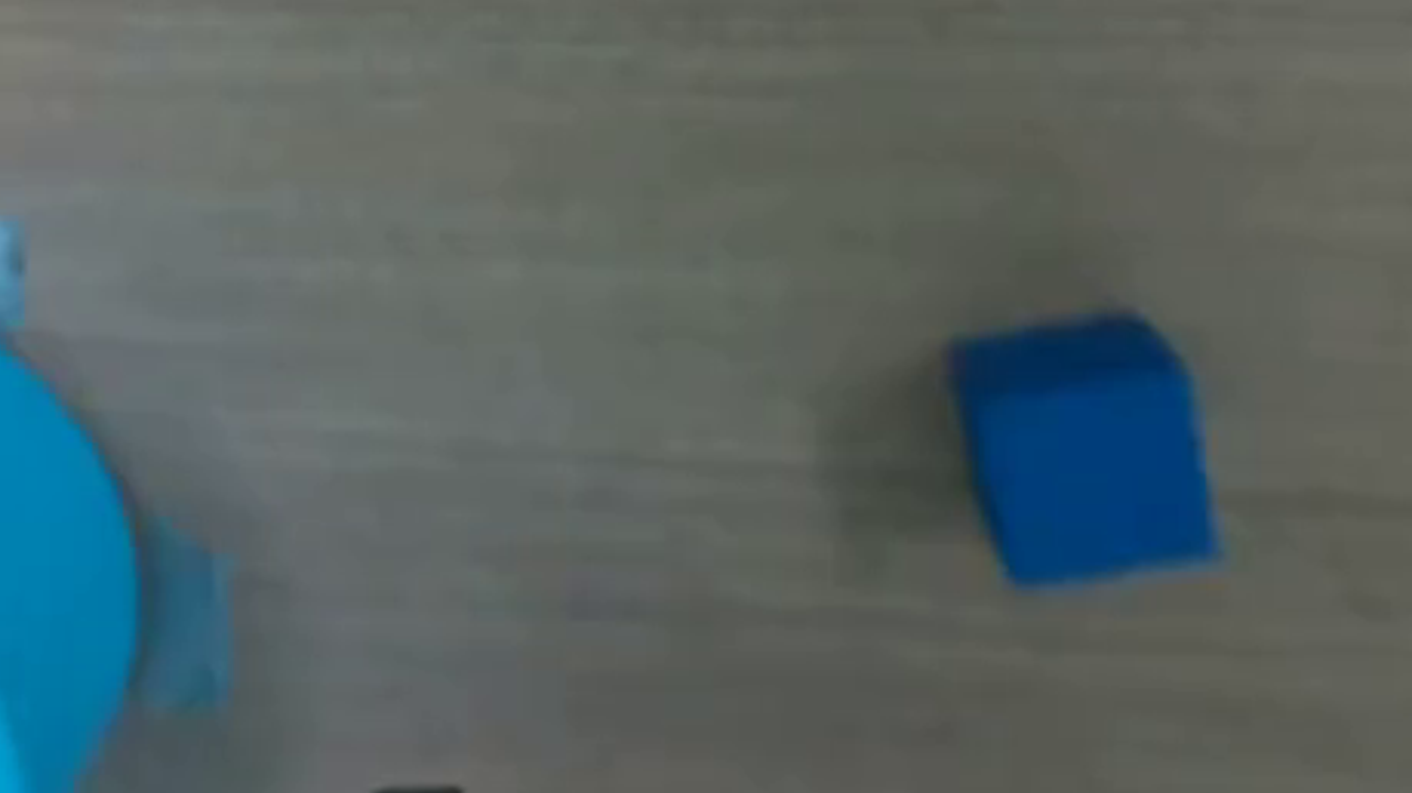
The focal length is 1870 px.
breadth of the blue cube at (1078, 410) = 2.7 centimetres
